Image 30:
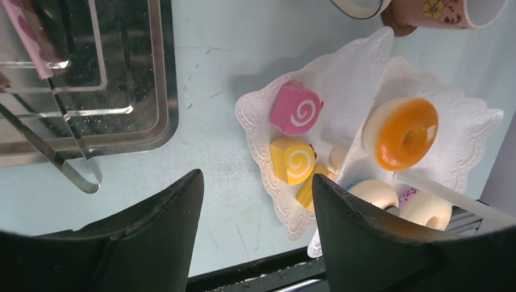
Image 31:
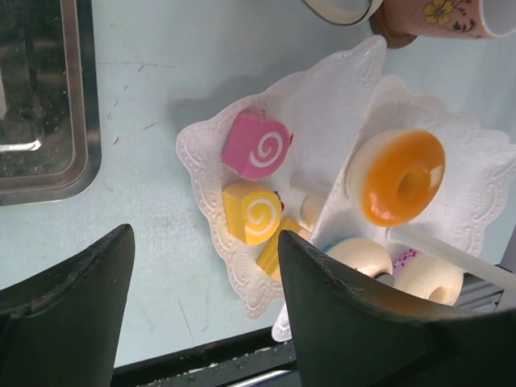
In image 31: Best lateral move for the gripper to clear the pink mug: left.
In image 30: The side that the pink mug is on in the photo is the right.
